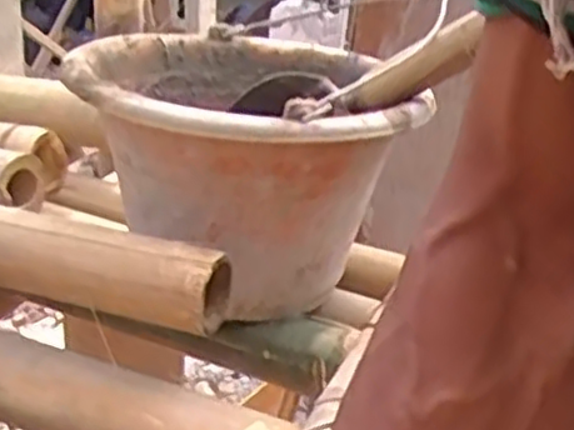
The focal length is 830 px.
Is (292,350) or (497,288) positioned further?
(292,350)

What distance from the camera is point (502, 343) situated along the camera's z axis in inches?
11.68

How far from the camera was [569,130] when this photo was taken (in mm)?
279

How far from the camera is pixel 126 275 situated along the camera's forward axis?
0.475m

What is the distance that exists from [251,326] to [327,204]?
107mm

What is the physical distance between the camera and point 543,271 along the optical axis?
0.301 meters

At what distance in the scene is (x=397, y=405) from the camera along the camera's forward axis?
291mm

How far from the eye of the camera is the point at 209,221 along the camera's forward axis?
1.723ft

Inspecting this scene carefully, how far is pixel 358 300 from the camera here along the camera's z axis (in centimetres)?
61.3

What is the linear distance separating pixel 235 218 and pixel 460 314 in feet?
0.790

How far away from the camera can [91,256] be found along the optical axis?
48.0 centimetres

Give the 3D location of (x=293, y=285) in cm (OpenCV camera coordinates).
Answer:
(0.4, 4.9, 56.8)

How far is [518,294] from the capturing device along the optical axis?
0.301 m

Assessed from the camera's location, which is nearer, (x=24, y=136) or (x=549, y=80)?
(x=549, y=80)

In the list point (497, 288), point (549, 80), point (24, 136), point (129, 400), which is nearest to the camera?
point (549, 80)

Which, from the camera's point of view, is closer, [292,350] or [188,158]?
[188,158]

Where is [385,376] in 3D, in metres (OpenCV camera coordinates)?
(0.036, 0.059, 0.300)

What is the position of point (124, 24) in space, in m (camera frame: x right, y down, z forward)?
(-0.178, -0.209, 0.923)

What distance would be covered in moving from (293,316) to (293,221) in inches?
3.53

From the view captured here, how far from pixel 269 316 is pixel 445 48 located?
215mm

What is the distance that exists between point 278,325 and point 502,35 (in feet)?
1.105

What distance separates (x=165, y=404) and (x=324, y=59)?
1.073 ft

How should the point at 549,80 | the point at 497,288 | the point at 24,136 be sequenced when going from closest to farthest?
the point at 549,80
the point at 497,288
the point at 24,136
